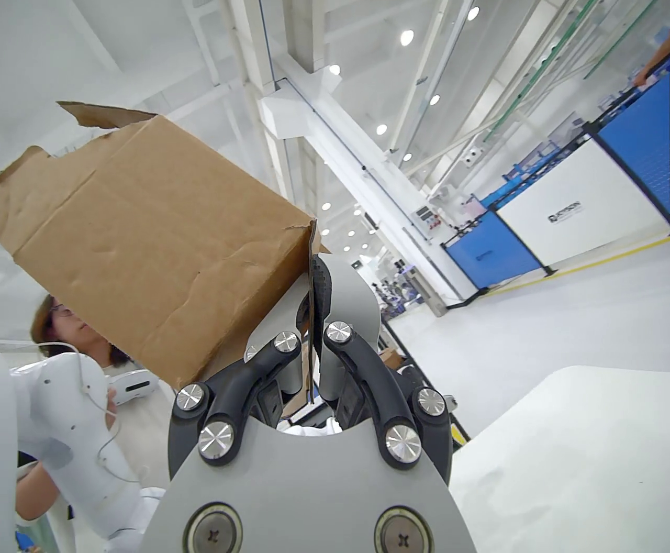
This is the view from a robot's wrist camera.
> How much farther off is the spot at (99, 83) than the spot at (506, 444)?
2.16 meters
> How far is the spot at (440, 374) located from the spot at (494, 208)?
2.13 meters
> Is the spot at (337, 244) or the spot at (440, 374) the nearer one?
the spot at (440, 374)
